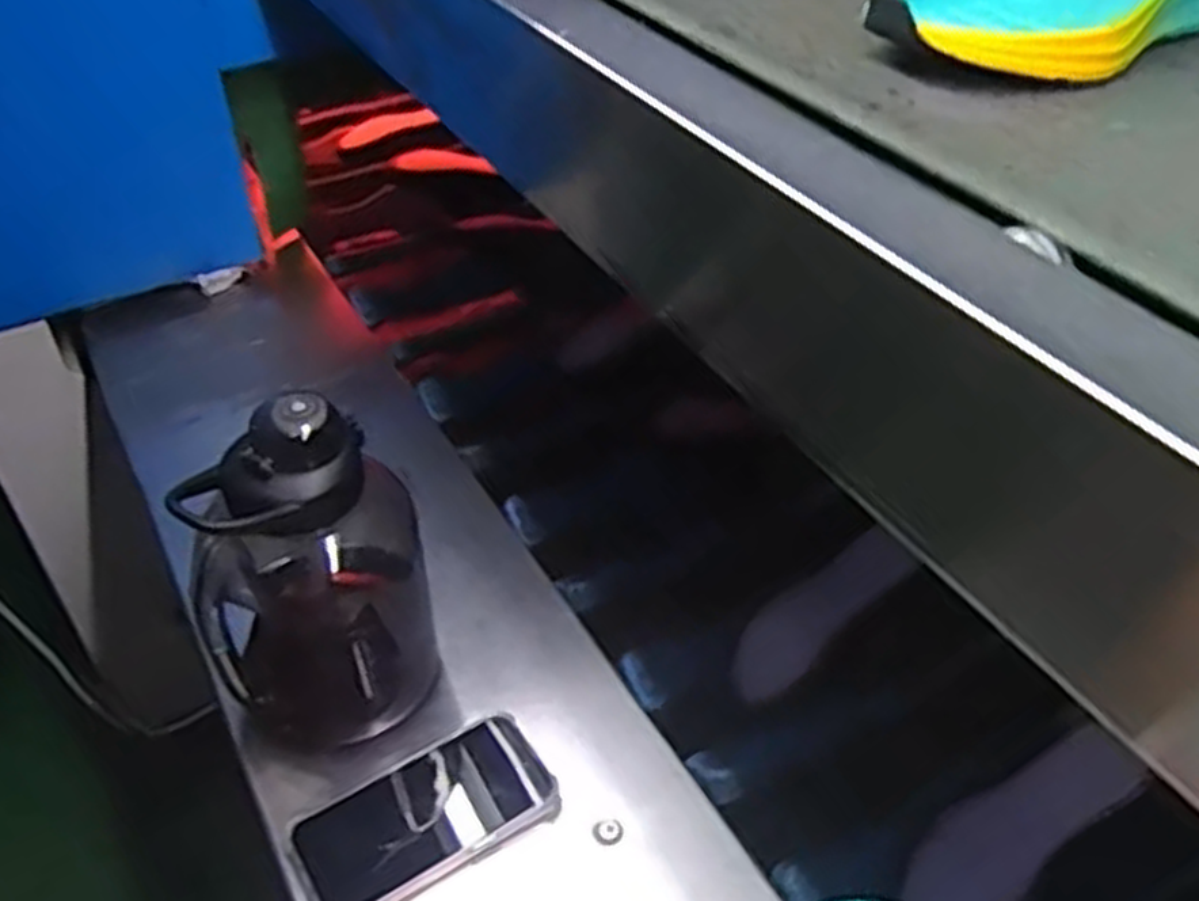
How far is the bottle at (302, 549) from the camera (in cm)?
65.6
